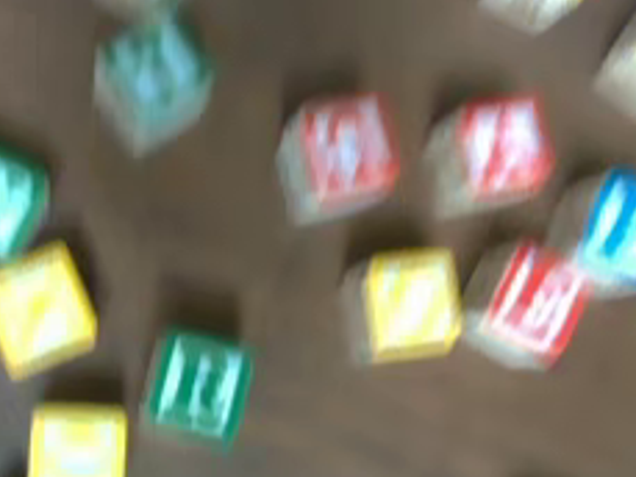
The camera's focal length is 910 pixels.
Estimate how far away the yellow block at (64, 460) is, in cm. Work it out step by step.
True size: about 3.0 cm
Edge pixels: (28, 459), (122, 464)
Size in the image = sqrt((122 - 28)^2 + (464 - 459)^2) = 94 px
Distance from the camera = focal length * true size / size in the image = 910 * 3.0 / 94 = 29.0 cm
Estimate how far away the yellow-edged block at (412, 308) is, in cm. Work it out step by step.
True size: about 3.5 cm
Edge pixels: (406, 250), (418, 355)
Size in the image = sqrt((418 - 406)^2 + (355 - 250)^2) = 106 px
Distance from the camera = focal length * true size / size in the image = 910 * 3.5 / 106 = 30.0 cm
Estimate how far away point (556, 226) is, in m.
0.342
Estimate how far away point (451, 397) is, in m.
0.333
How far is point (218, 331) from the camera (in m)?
0.325
